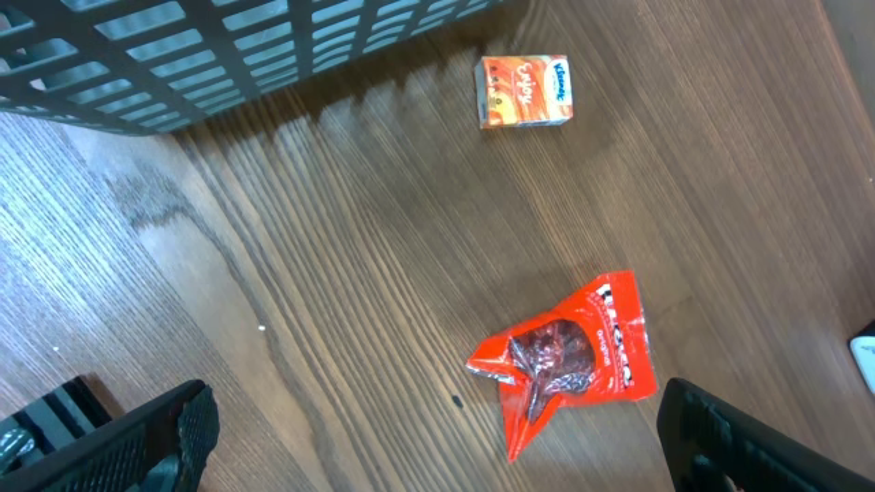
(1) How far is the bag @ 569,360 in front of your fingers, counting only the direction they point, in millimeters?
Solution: around 197 mm
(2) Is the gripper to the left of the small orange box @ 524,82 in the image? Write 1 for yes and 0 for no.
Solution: 1
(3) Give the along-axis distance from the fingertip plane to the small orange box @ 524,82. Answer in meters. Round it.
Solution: around 0.30 m
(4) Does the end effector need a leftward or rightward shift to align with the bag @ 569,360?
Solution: right
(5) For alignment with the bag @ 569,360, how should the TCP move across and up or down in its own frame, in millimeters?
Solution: 101 mm right / 155 mm down
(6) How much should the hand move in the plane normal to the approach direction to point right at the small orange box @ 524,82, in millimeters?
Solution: 67 mm right / 35 mm up
